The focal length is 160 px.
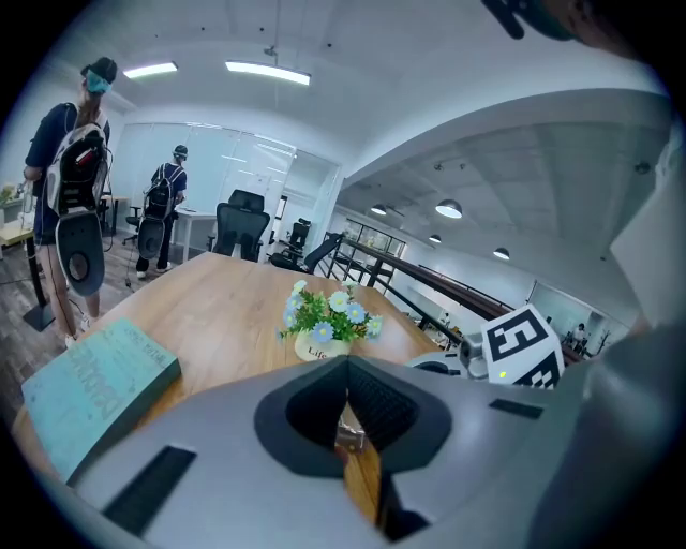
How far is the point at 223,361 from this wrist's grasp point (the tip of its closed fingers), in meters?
0.277

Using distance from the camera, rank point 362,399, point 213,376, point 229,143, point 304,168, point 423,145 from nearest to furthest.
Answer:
1. point 362,399
2. point 213,376
3. point 423,145
4. point 229,143
5. point 304,168

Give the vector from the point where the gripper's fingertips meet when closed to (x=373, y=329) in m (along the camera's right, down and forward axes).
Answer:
(0.049, 0.044, 0.160)

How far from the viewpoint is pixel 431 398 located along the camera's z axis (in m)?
0.050

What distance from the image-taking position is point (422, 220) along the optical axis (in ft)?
16.324

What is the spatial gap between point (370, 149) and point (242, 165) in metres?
2.248

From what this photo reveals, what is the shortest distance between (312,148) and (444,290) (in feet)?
10.469

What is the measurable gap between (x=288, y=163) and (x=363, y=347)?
331.5 cm

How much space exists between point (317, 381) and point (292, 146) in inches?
137.32

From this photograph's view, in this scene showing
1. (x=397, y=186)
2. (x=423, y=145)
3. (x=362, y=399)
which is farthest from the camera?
(x=397, y=186)

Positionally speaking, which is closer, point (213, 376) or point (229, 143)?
point (213, 376)

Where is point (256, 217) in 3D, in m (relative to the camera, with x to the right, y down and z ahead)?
(-0.806, -0.545, 1.397)

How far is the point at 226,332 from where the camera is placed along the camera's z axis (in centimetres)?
30.1

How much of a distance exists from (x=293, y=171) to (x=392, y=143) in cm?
304.8

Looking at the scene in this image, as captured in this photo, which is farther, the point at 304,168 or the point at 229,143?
the point at 304,168

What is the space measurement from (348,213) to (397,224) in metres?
1.721

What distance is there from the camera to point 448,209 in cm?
227.9

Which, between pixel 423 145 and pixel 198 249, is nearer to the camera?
pixel 423 145

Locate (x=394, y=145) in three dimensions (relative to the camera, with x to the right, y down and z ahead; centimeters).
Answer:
(59.3, -141.6, 144.7)

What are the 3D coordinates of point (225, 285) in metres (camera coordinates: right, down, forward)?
(-0.383, 0.040, 0.470)

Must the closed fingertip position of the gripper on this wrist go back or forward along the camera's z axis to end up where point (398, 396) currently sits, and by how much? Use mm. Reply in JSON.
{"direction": "back", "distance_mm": 52}

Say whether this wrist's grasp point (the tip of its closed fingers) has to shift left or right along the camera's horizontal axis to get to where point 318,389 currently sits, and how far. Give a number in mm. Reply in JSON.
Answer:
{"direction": "left", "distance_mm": 19}

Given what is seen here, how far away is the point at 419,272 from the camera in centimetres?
94.2

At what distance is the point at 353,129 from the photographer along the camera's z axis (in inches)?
93.13

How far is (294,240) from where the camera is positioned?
3829mm

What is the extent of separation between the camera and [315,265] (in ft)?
6.983

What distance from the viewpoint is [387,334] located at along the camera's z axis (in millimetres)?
523
